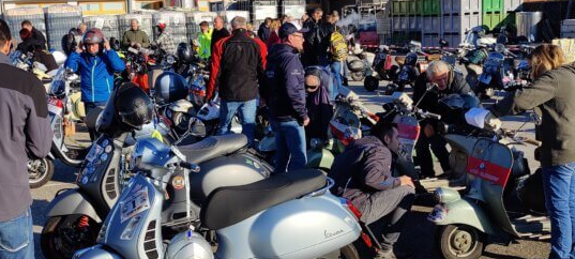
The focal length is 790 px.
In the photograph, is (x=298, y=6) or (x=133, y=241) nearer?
(x=133, y=241)

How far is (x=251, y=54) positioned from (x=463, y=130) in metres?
2.75

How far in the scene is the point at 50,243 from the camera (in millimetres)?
5749

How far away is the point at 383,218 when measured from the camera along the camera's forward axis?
18.8 feet

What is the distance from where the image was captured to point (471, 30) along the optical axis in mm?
18821

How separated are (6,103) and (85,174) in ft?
7.36

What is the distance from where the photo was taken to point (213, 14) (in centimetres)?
2539

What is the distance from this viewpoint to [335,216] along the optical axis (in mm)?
4788

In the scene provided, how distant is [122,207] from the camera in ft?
14.7

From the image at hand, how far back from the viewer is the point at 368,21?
110ft

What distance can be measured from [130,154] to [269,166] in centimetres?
141

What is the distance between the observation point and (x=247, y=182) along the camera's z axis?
5.66m

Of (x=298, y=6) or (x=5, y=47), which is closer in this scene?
(x=5, y=47)

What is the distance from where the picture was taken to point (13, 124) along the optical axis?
3553 mm

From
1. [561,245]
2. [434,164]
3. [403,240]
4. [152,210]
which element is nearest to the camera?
[152,210]

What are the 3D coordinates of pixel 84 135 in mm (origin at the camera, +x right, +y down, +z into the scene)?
(-3211, 91, 12288)

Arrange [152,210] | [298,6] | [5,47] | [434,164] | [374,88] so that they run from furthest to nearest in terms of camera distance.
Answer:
[298,6]
[374,88]
[434,164]
[152,210]
[5,47]

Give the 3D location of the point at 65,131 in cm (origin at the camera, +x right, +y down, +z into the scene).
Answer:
(-248, 2, 869)

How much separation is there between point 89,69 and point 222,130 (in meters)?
1.83

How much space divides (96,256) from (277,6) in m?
26.4

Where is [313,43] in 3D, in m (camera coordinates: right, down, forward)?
(0.40, -1.37, 12.74)

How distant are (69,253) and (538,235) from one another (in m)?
3.45
